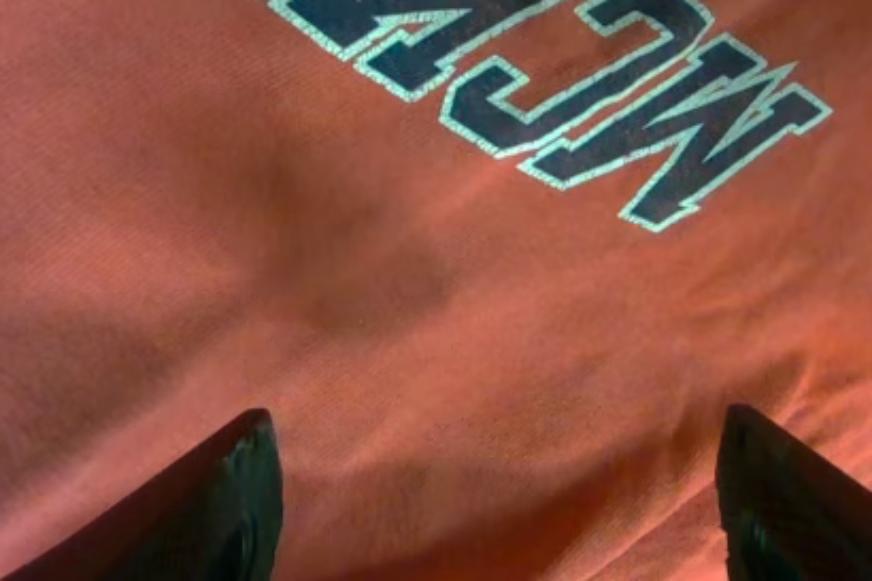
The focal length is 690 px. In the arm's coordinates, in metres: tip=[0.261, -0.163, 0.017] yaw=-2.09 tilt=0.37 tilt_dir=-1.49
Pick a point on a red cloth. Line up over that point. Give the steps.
Red cloth: pixel (164, 233)
Going straight down, the gripper lands at: (450, 359)
Error right in the image: about -0.043 m
Error up in the image: about 0.026 m
Image right, in the arm's axes = (cos(yaw), sin(yaw)) = (cos(-2.09), sin(-2.09)) = (-0.496, -0.868)
Image up, in the arm's axes = (-sin(yaw), cos(yaw)) = (0.868, -0.496)
Move = error right * image right + error up * image up = -0.043 * (-0.496, -0.868) + 0.026 * (0.868, -0.496) = (0.044, 0.024) m
Target = tip + move = (0.261, -0.163) + (0.044, 0.024) = (0.305, -0.139) m
Distance to move = sqrt(0.044^2 + 0.024^2) = 0.050 m
Lined up before moving (within 0.02 m)? 0.050 >= 0.02, so no
